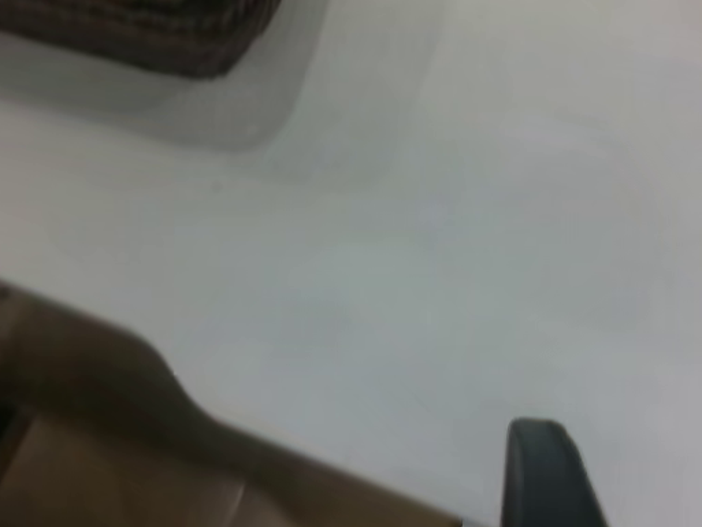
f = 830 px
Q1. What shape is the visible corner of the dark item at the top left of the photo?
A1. The visible corner is rounded.

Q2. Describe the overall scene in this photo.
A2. A plain, pale surface fills most of the blurry view, with part of a dark brown item casting a shadow at the top left. A brown area lies beyond the surface's edge at the lower left, and a dark, rounded-tip piece pokes in at the bottom right.

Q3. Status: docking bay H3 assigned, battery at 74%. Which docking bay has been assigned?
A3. The assigned docking bay is H3.

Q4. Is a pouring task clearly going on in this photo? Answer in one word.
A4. No

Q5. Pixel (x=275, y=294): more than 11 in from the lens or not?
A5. Yes.

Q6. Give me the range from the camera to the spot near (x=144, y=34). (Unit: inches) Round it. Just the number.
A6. 14

